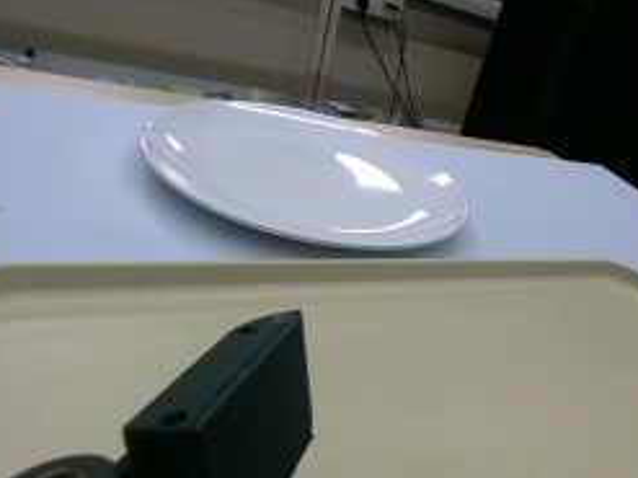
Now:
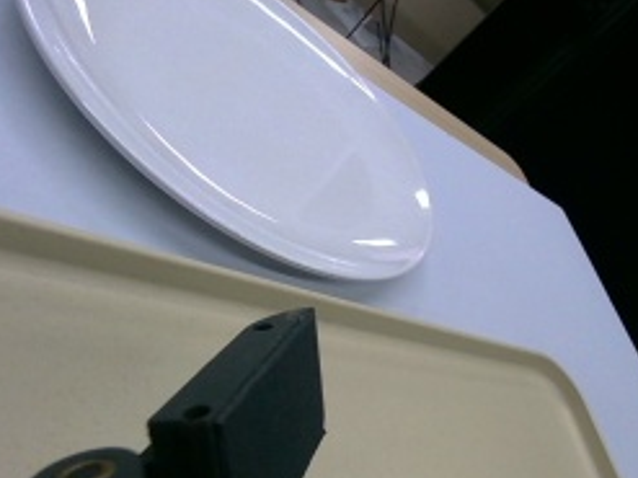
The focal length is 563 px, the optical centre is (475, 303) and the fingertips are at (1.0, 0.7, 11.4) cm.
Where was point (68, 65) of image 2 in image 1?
[171, 173]
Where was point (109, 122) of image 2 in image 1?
[205, 197]
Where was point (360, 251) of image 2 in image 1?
[410, 229]
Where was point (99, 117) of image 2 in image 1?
[197, 195]
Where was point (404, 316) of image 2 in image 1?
[462, 260]
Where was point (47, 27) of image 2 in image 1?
[154, 157]
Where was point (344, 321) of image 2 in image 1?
[411, 272]
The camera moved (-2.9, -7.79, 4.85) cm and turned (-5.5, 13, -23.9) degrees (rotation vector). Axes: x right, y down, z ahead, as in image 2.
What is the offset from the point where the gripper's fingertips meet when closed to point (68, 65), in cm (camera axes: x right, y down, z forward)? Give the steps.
In image 1: (171, 173)
Lens distortion: small
Corrected for the turn = (171, 173) rotated by (5.5, -13, 23.9) degrees = (80, -76)
Shift in y = -76 - 65 = -141 px
Pixels from centre = -76 - 303 = -379 px
Depth = (focal length * move down - pixels from centre * move ahead) / shift = (563 * (-7.79) - (-379) * 4.85) / (-141) = (-4385.77 - (-1838.15)) / (-141) = -2547.62 / (-141) = 18.1 cm
Right of the camera = (x - centre x) * depth / focal length = (68 - 475) * 18.1 / 563 = -13.1 cm
Down from the camera = (y - centre y) * depth / focal length = (65 - 303) * 18.1 / 563 = -7.7 cm
Offset = (right, down, depth) - fingertips = (-13.1, -7.7, 18.1) - (1.0, 0.7, 11.4) = (-14.1, -8.4, 6.7) cm
Between the fingers? no
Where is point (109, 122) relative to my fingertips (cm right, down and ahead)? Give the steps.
In image 1: (205, 197)
Lens distortion: small
Corrected for the turn = (205, 197) rotated by (5.5, -13, 23.9) degrees = (111, -27)
Shift in y = -27 - 122 = -149 px
Pixels from centre = -27 - 303 = -330 px
Depth = (focal length * move down - pixels from centre * move ahead) / shift = (563 * (-7.79) - (-330) * 4.85) / (-149) = (-4385.77 - (-1600.5)) / (-149) = -2785.27 / (-149) = 18.7 cm
Right of the camera: about -12.3 cm
Down from the camera: about -6.1 cm
Offset = (right, down, depth) - fingertips = (-12.3, -6.1, 18.7) - (1.0, 0.7, 11.4) = (-13.3, -6.8, 7.3) cm
Between the fingers? no
